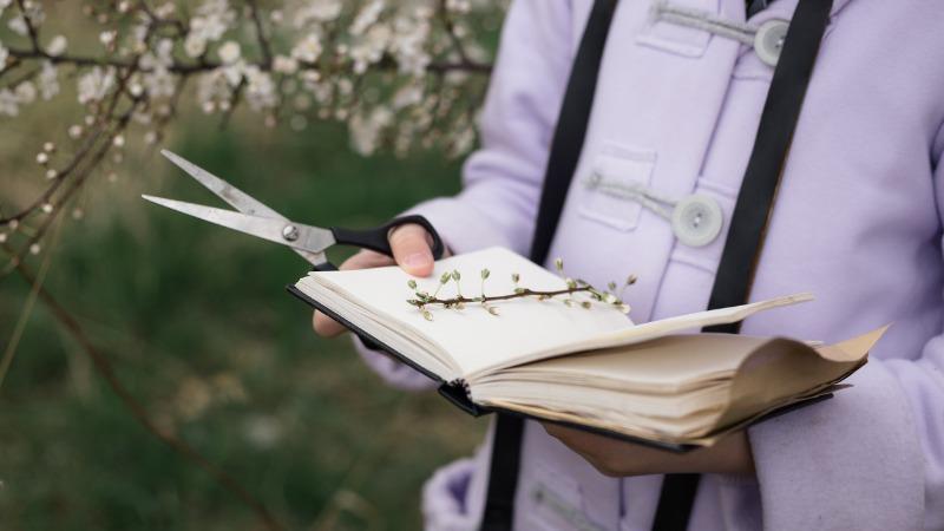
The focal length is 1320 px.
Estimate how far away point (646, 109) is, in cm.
78.0
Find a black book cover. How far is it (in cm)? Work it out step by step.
Location: (470, 407)
Edge pixels: (290, 289), (828, 398)
Size in pixels = √((828 − 290)² + (398 − 289)²) = 549 px
Actual size ≈ 27.2 cm
Distance from the camera = focal length × actual size ÷ size in pixels = 1320 × 27.2 ÷ 549 = 65.4 cm
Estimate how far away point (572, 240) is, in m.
0.807
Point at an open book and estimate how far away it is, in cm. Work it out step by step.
Location: (582, 352)
Edge pixels: (289, 290), (827, 394)
Size in pixels = √((827 − 289)² + (394 − 290)²) = 548 px
Actual size ≈ 26.7 cm
Distance from the camera = focal length × actual size ÷ size in pixels = 1320 × 26.7 ÷ 548 = 64.3 cm
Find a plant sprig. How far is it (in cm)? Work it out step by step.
Location: (517, 292)
Edge pixels: (406, 301), (635, 282)
Size in pixels = √((635 − 406)² + (301 − 282)²) = 230 px
Actual size ≈ 12.6 cm
Distance from the camera = focal length × actual size ÷ size in pixels = 1320 × 12.6 ÷ 230 = 72.3 cm
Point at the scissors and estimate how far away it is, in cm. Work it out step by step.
Location: (281, 225)
Edge pixels: (144, 195), (441, 256)
Size in pixels = √((441 − 144)² + (256 − 195)²) = 303 px
Actual size ≈ 17.4 cm
Distance from the camera = focal length × actual size ÷ size in pixels = 1320 × 17.4 ÷ 303 = 75.8 cm
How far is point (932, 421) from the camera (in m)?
0.701
